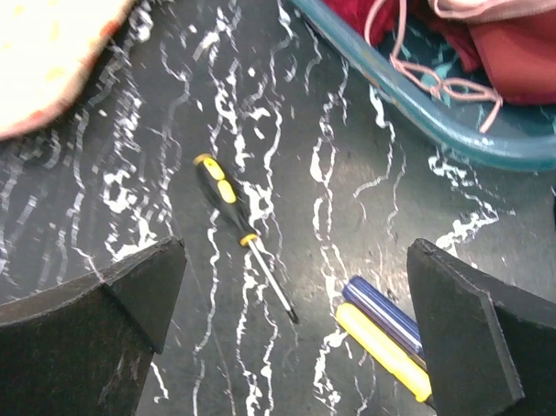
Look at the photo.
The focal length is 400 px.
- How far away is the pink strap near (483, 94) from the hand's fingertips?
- about 25.9cm
